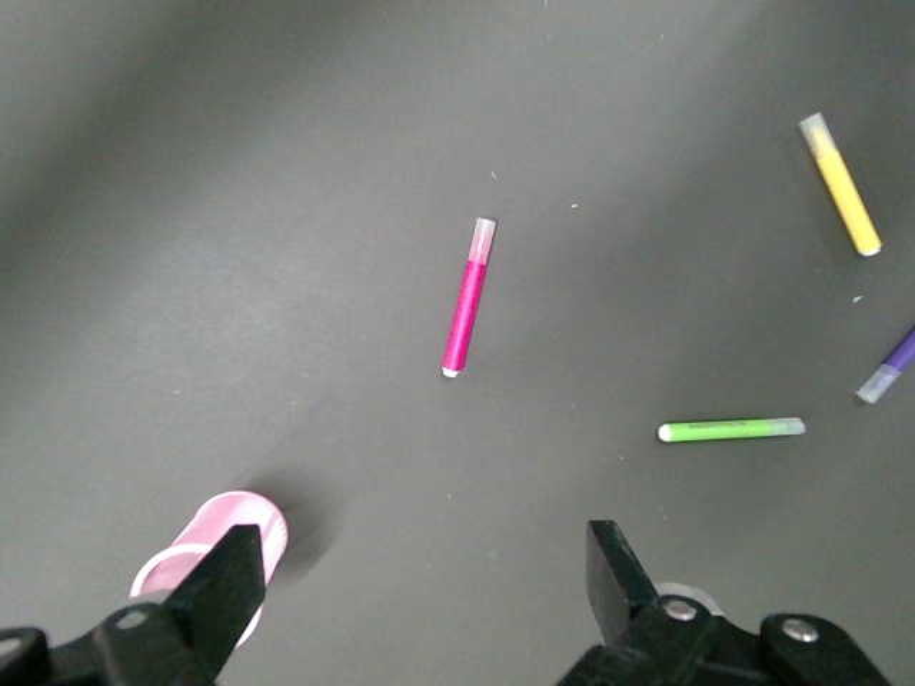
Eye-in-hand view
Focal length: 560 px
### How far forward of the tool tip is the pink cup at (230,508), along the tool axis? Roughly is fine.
about 28 centimeters

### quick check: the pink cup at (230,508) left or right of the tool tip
left

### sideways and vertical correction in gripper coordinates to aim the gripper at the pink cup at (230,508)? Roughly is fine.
left: 18 centimeters and down: 9 centimeters

